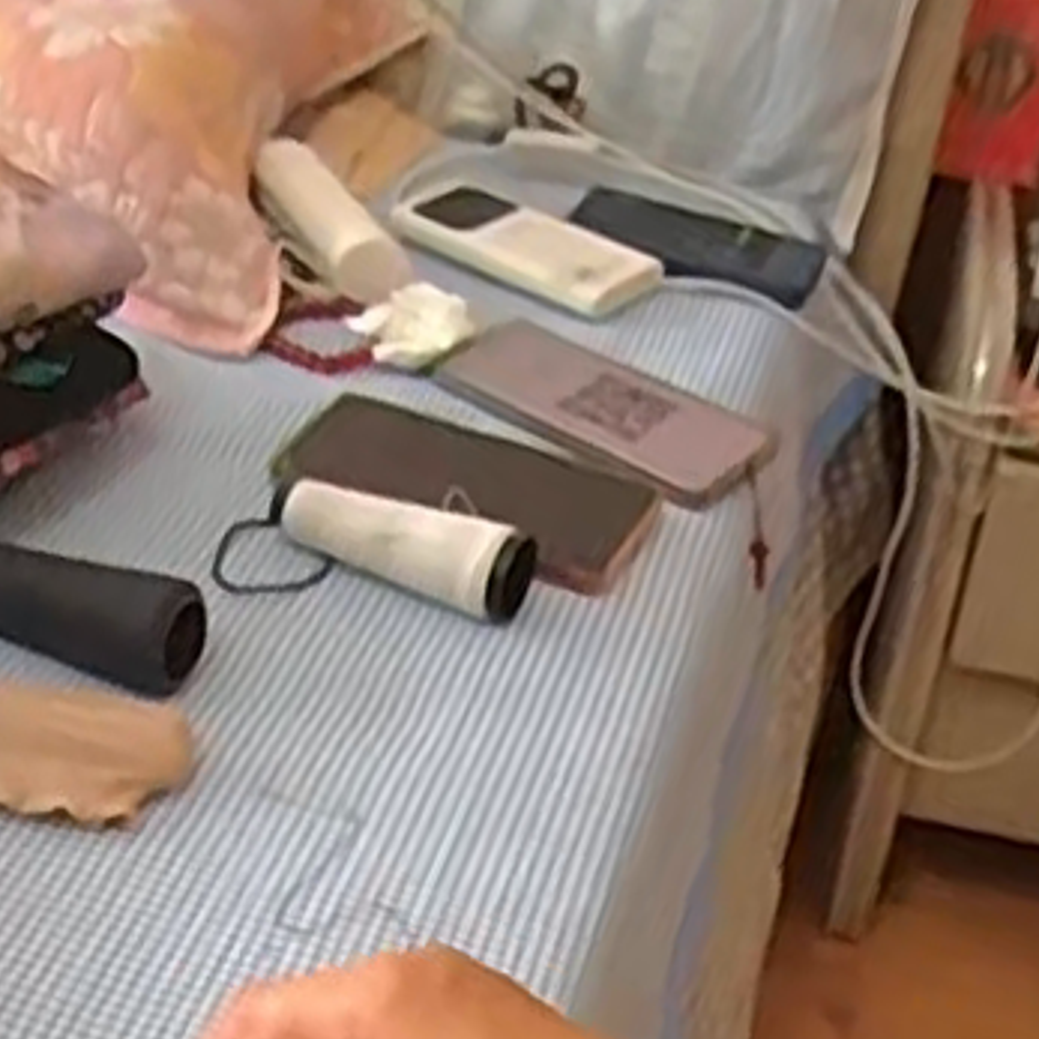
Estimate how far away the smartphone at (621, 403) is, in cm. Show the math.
Edge pixels: (466, 342), (748, 478)
True size parallel to the image plane ≈ 15.4 cm
Size in pixels = √((748 - 466)² + (478 - 342)²) = 313 px
Focal length ≈ 1720 px
Distance from the camera = focal length × true size / size in pixels = 1720 × 15.4 / 313 = 84.6 cm
